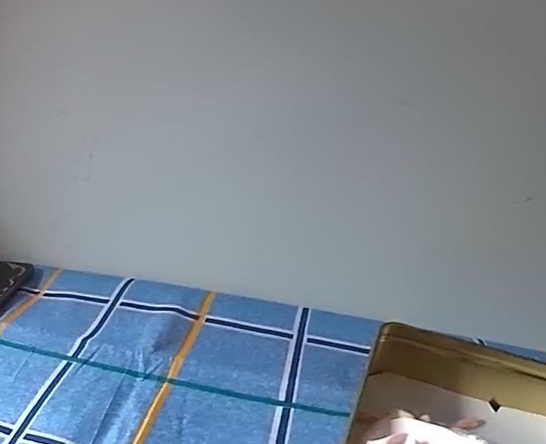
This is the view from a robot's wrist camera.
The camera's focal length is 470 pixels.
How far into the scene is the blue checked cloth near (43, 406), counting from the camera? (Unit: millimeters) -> 246 millimetres
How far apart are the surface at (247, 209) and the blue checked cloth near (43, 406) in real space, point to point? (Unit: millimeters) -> 208 millimetres
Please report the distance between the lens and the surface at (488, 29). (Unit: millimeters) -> 294 millimetres
